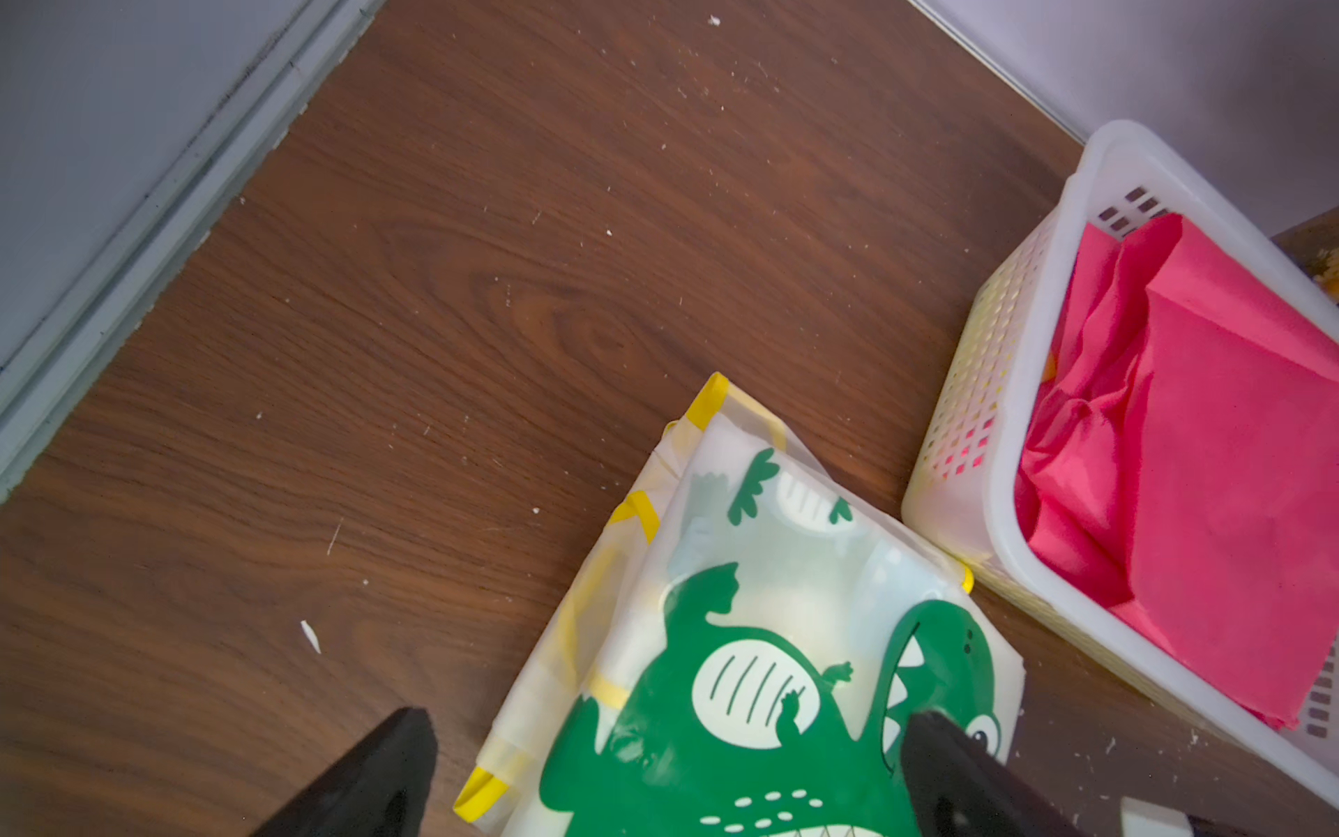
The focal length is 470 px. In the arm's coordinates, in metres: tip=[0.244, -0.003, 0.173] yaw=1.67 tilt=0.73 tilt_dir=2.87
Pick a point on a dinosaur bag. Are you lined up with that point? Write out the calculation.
Dinosaur bag: at (727, 678)
Where the gripper would land if it went straight down: (607, 650)
Gap right in the image: about 0.042 m
Gap up in the image: about -0.010 m
Image right, in the arm's axes = (cos(yaw), sin(yaw)) = (cos(1.67), sin(1.67)) = (-0.099, 0.995)
Image up, in the arm's axes = (-sin(yaw), cos(yaw)) = (-0.995, -0.099)
Move = gap right * image right + gap up * image up = 0.042 * (-0.099, 0.995) + (-0.010) * (-0.995, -0.099) = (0.006, 0.043) m
Goal = tip + move = (0.244, -0.003) + (0.006, 0.043) = (0.250, 0.040) m
Length of the move = sqrt(0.006^2 + 0.043^2) = 0.043 m
Lined up (within 0.02 m)? 0.043 >= 0.02, so no
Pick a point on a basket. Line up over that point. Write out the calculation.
Basket: at (1132, 181)
Where the gripper would land if it went straight down: (607, 650)
Gap right in the image: about 0.298 m
Gap up in the image: about 0.229 m
Image right, in the arm's axes = (cos(yaw), sin(yaw)) = (cos(1.67), sin(1.67)) = (-0.099, 0.995)
Image up, in the arm's axes = (-sin(yaw), cos(yaw)) = (-0.995, -0.099)
Move = gap right * image right + gap up * image up = 0.298 * (-0.099, 0.995) + 0.229 * (-0.995, -0.099) = (-0.257, 0.274) m
Goal = tip + move = (0.244, -0.003) + (-0.257, 0.274) = (-0.013, 0.271) m
Length of the move = sqrt((-0.257)^2 + 0.274^2) = 0.376 m
Lined up before the move (within 0.02 m)? 0.376 >= 0.02, so no
